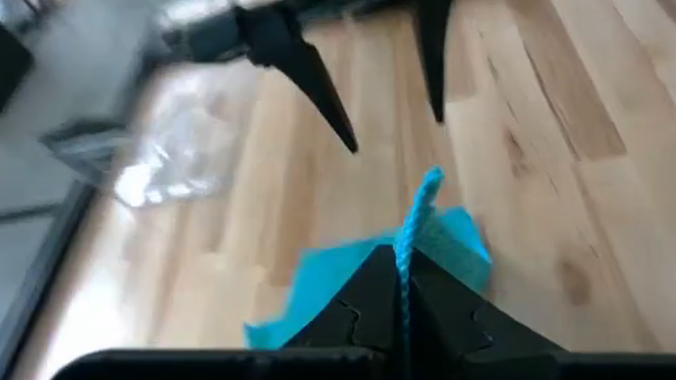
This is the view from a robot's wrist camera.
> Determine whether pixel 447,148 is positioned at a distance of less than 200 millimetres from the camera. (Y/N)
N
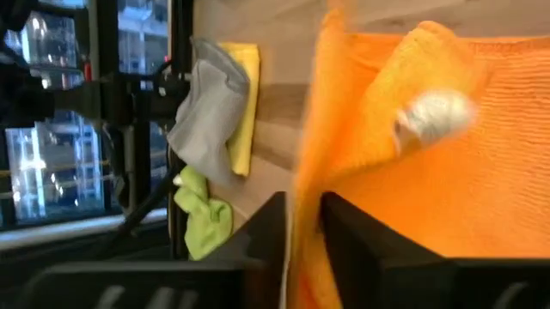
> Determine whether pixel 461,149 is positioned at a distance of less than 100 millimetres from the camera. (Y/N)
N
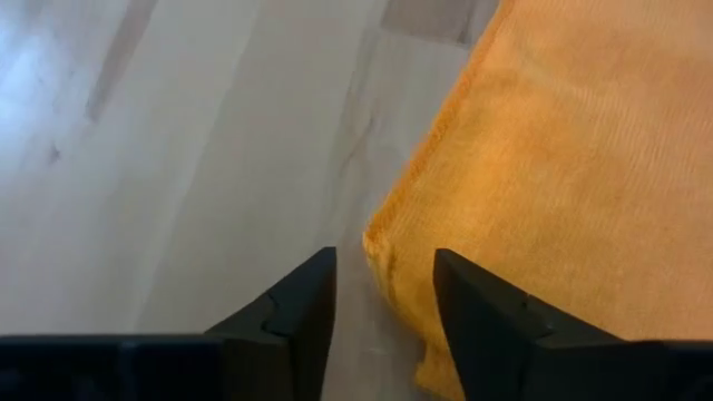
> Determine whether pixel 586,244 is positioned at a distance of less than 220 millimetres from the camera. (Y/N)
Y
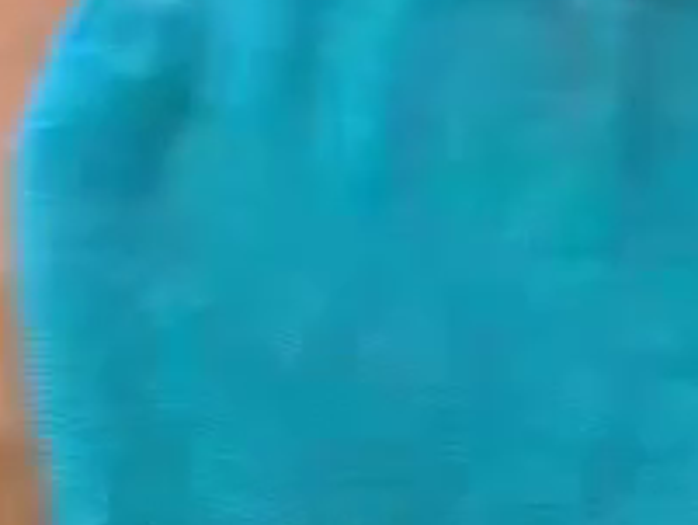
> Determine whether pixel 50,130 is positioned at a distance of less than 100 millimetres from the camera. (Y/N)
N
